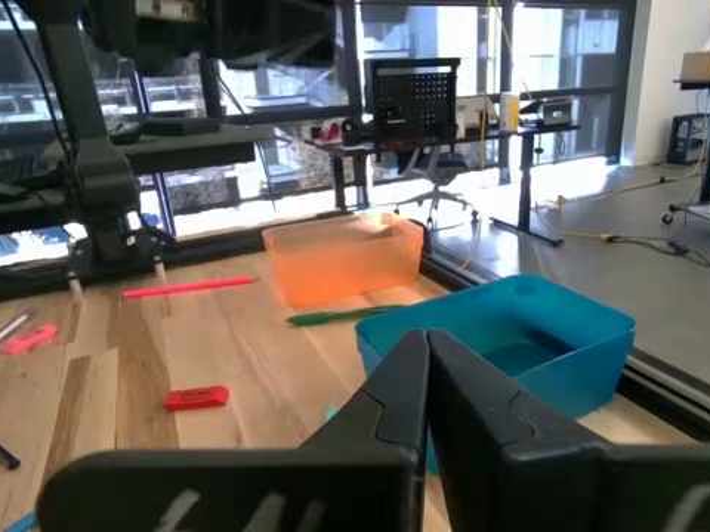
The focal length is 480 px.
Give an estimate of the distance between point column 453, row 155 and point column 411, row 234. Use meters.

3.29m

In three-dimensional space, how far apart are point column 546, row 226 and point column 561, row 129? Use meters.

0.78m

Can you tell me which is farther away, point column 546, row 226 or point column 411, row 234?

point column 546, row 226

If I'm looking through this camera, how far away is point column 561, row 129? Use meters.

2.97m

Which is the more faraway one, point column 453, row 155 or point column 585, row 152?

point column 585, row 152

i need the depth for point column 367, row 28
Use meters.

3.59m

